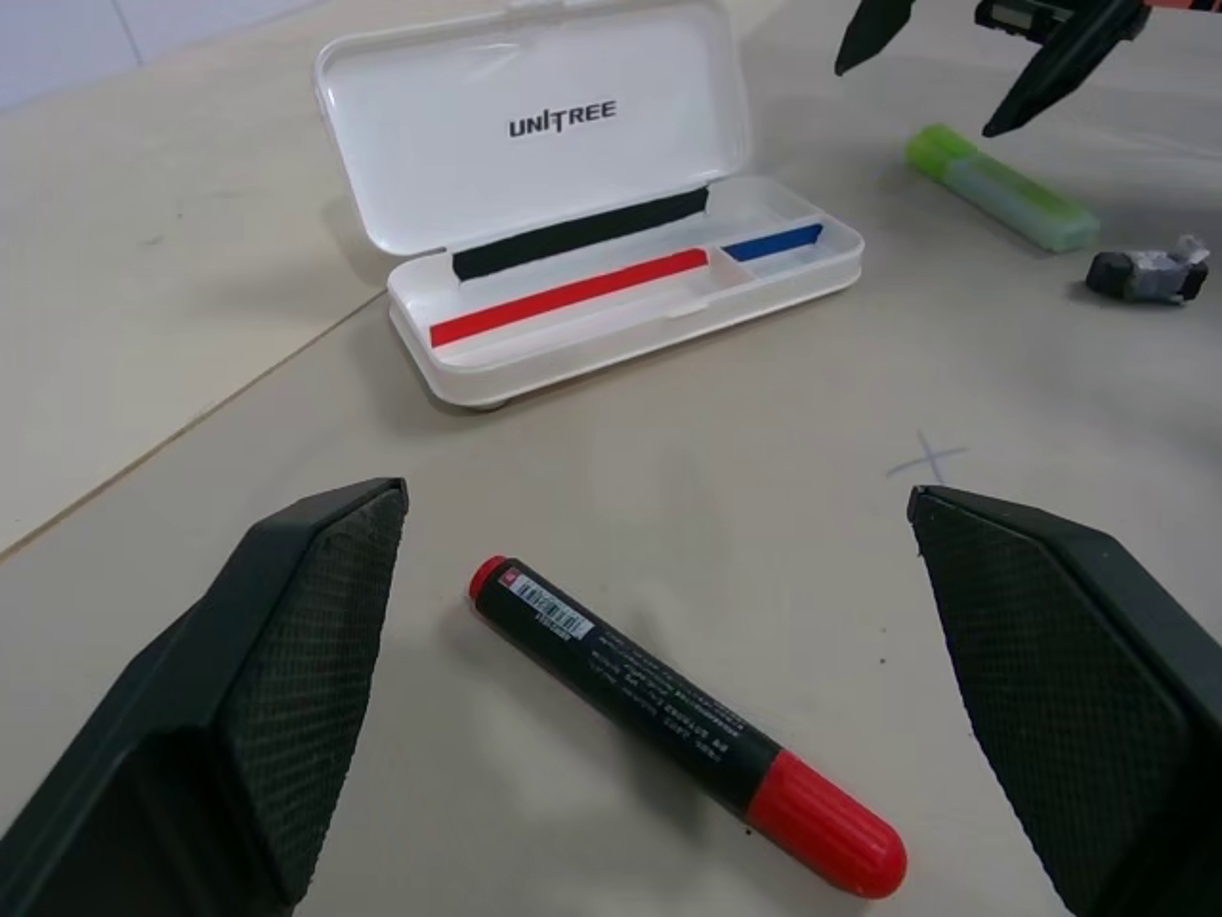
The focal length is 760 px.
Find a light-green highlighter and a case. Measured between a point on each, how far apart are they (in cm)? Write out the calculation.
Light-green highlighter: pixel (1058, 224), depth ≈ 33.9 cm
Case: pixel (516, 123), depth ≈ 31.9 cm
Difference in the image plane ≈ 24.6 cm
Depth difference = 33.9 − 31.9 = 2.0 cm
Distance = √(difference in the image plane² + depth difference²) = √(24.6² + 2.0²) = 24.7 cm
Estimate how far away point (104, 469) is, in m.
0.262
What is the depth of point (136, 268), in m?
0.356
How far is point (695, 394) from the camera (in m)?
0.277
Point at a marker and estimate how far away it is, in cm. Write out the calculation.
Position in the image: (760, 782)
Opposite edges: (475, 577), (900, 882)
Apparent span = √((900 − 475)² + (882 − 577)²) = 523 px
Real span ≈ 12.2 cm
Distance = focal length × real span / apparent span = 760 × 12.2 / 523 = 17.7 cm
